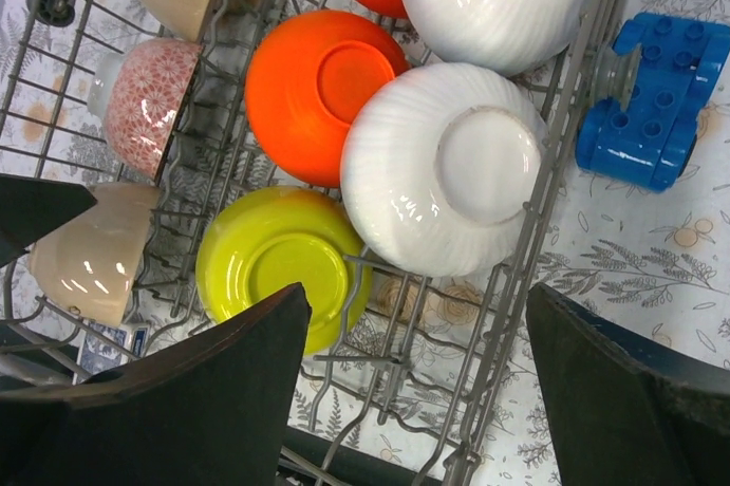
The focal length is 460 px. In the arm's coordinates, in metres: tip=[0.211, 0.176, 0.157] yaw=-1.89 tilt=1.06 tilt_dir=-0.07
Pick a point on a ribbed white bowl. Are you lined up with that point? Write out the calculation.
Ribbed white bowl: at (449, 131)
Spot straight below the gripper: (516, 295)
Gap right in the image ≈ -0.004 m
Gap up in the image ≈ 0.070 m
Image right, in the arm's axes = (cos(yaw), sin(yaw)) = (cos(-1.89), sin(-1.89)) = (-0.314, -0.949)
Image up, in the arm's axes = (-sin(yaw), cos(yaw)) = (0.949, -0.314)
Move = gap right × image right + gap up × image up = -0.004 × (-0.314, -0.949) + 0.070 × (0.949, -0.314) = (0.068, -0.018) m
Goal = tip + move = (0.211, 0.176) + (0.068, -0.018) = (0.279, 0.158) m
Distance to move = √(0.068² + (-0.018)²) = 0.070 m
Lined up (within 0.02 m)? 0.070 ≥ 0.02, so no
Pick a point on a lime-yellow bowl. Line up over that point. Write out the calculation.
Lime-yellow bowl: at (278, 240)
Spot straight below the gripper: (516, 295)
Gap right in the image ≈ -0.107 m
Gap up in the image ≈ 0.029 m
Image right, in the arm's axes = (cos(yaw), sin(yaw)) = (cos(-1.89), sin(-1.89)) = (-0.314, -0.949)
Image up, in the arm's axes = (-sin(yaw), cos(yaw)) = (0.949, -0.314)
Move = gap right × image right + gap up × image up = -0.107 × (-0.314, -0.949) + 0.029 × (0.949, -0.314) = (0.061, 0.092) m
Goal = tip + move = (0.211, 0.176) + (0.061, 0.092) = (0.272, 0.268) m
Distance to move = √(0.061² + 0.092²) = 0.110 m
Lined up before moving (within 0.02 m)? 0.110 ≥ 0.02, so no
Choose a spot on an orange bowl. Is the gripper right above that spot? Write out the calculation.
Orange bowl: at (329, 57)
Spot straight below the gripper: (516, 295)
Gap right in the image ≈ -0.077 m
Gap up in the image ≈ 0.126 m
Image right, in the arm's axes = (cos(yaw), sin(yaw)) = (cos(-1.89), sin(-1.89)) = (-0.314, -0.949)
Image up, in the arm's axes = (-sin(yaw), cos(yaw)) = (0.949, -0.314)
Move = gap right × image right + gap up × image up = -0.077 × (-0.314, -0.949) + 0.126 × (0.949, -0.314) = (0.144, 0.034) m
Goal = tip + move = (0.211, 0.176) + (0.144, 0.034) = (0.355, 0.210) m
Distance to move = √(0.144² + 0.034²) = 0.148 m
Lined up (within 0.02 m)? 0.148 ≥ 0.02, so no
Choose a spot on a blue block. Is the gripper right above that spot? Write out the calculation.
Blue block: at (636, 142)
Spot straight below the gripper: (516, 295)
Gap right in the image ≈ 0.072 m
Gap up in the image ≈ 0.078 m
Image right, in the arm's axes = (cos(yaw), sin(yaw)) = (cos(-1.89), sin(-1.89)) = (-0.314, -0.949)
Image up, in the arm's axes = (-sin(yaw), cos(yaw)) = (0.949, -0.314)
Move = gap right × image right + gap up × image up = 0.072 × (-0.314, -0.949) + 0.078 × (0.949, -0.314) = (0.051, -0.093) m
Goal = tip + move = (0.211, 0.176) + (0.051, -0.093) = (0.262, 0.083) m
Distance to move = √(0.051² + (-0.093)²) = 0.106 m
Lined up (within 0.02 m)? 0.106 ≥ 0.02, so no
